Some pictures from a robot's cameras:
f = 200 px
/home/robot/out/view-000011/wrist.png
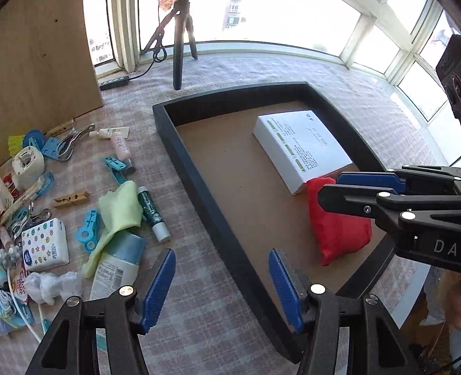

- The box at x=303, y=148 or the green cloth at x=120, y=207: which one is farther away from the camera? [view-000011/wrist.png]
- the box
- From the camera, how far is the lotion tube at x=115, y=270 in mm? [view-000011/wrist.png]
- roughly 149 mm
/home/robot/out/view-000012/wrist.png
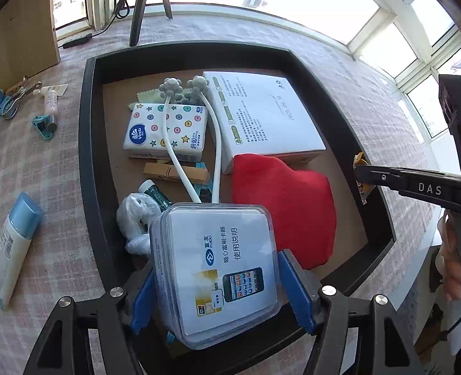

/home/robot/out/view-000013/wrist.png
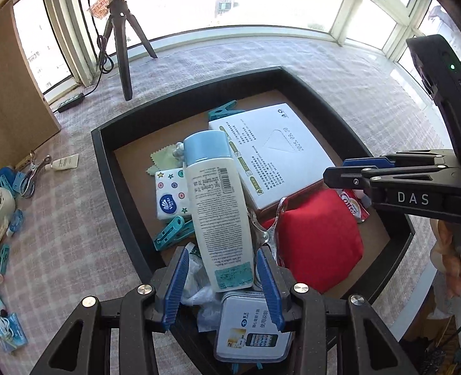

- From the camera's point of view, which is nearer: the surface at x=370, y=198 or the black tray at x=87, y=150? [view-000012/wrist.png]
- the black tray at x=87, y=150
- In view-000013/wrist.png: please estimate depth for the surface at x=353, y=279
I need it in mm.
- roughly 192 mm
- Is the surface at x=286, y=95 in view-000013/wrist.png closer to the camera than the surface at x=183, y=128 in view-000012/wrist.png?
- no
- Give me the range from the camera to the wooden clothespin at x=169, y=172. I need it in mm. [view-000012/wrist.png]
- roughly 158 mm
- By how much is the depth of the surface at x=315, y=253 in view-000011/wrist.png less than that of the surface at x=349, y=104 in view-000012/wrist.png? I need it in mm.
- 125 mm
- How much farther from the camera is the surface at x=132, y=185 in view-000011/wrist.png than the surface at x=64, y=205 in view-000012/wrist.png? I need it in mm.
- 62 mm
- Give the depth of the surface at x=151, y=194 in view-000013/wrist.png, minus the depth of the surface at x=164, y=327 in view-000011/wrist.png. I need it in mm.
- 56 mm
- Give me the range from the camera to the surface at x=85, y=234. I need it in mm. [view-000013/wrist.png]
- roughly 182 mm
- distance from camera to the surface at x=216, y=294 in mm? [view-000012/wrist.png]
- roughly 80 mm
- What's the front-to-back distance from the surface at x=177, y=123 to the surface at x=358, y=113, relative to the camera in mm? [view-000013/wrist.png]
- roughly 76 mm
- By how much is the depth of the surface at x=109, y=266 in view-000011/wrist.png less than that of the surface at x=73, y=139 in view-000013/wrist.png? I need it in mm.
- 85 mm
